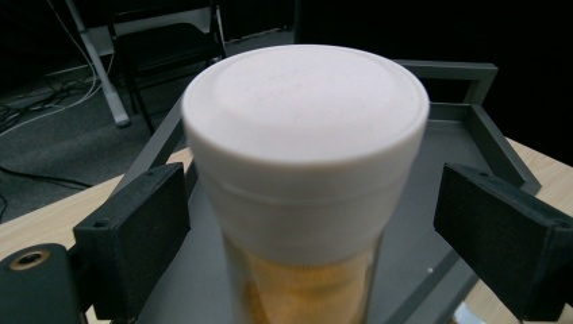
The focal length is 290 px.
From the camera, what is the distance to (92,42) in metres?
1.937

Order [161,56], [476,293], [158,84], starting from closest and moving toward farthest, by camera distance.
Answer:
[476,293] → [161,56] → [158,84]

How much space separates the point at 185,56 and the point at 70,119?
0.964 metres

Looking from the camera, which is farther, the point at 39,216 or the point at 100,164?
the point at 100,164

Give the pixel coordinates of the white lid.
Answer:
(306, 145)

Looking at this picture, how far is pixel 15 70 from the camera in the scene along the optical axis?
75.43 inches

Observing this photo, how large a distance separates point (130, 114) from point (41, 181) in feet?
2.115

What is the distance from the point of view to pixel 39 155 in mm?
1569

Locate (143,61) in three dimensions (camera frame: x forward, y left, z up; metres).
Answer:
(1.386, 0.678, 0.480)

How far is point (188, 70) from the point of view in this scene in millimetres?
2192

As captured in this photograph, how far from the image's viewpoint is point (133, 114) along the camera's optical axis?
1.892m

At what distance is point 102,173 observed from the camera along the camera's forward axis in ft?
4.839

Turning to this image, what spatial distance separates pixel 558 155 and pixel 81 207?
0.758 meters

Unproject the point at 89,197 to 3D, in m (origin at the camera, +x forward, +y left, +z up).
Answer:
(0.372, 0.252, -0.045)

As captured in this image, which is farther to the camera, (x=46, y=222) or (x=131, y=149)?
(x=131, y=149)

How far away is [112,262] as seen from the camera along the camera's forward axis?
6.1 centimetres

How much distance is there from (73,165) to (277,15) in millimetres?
2113

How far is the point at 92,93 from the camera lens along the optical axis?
6.844ft
